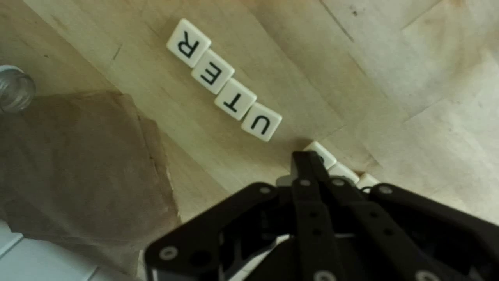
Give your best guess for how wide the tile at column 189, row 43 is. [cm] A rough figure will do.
2 cm.
